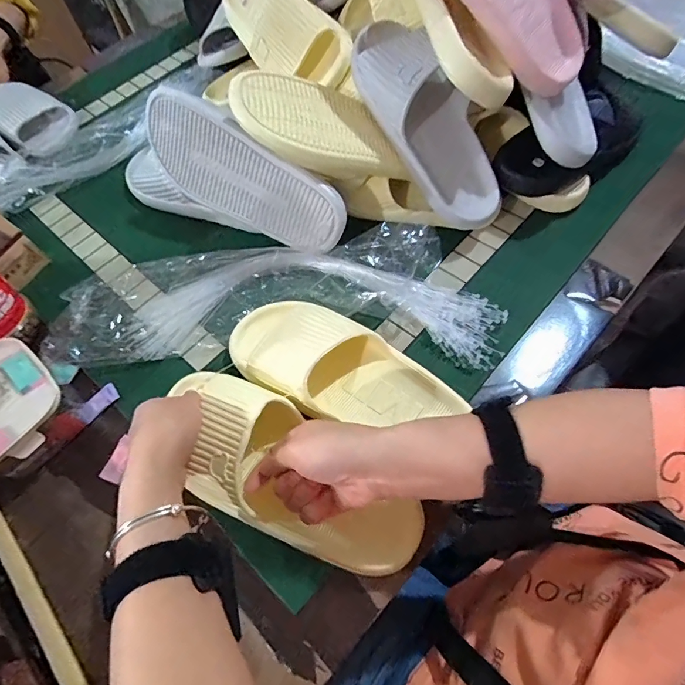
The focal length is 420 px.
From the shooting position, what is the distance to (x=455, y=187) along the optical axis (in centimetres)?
47.6

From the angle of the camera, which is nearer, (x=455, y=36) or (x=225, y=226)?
(x=455, y=36)

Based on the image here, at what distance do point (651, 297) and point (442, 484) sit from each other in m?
1.078

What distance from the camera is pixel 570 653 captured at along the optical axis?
28.4 centimetres

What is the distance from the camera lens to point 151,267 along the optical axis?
513mm

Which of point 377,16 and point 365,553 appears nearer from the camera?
point 365,553

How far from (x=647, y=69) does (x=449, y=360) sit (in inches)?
21.71

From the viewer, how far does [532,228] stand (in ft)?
1.665

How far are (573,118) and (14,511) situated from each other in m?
0.705

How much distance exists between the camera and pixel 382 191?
50.3cm

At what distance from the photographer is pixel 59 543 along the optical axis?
1.244 ft

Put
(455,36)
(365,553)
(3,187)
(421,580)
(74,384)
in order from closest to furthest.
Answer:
(365,553) < (455,36) < (74,384) < (421,580) < (3,187)

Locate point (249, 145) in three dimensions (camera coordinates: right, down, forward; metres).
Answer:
(-0.101, -0.214, 0.453)

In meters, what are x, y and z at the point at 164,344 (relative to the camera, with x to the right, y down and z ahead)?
(-0.196, 0.002, 0.460)

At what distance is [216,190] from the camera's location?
0.498 m

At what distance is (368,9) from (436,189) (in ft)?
0.870

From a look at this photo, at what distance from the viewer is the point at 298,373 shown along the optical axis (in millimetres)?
366

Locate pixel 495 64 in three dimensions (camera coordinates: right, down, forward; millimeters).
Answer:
(153, -277, 416)

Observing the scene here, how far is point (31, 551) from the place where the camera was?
1.244ft

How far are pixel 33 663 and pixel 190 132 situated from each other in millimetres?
514

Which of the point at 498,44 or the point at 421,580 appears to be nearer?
the point at 498,44

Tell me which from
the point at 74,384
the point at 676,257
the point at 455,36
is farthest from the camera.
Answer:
the point at 676,257
